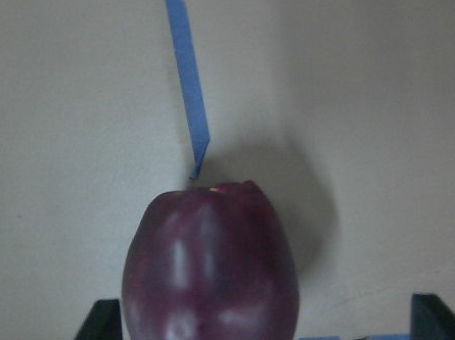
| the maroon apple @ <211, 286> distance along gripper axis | 0.031 m |
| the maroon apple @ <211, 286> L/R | left |
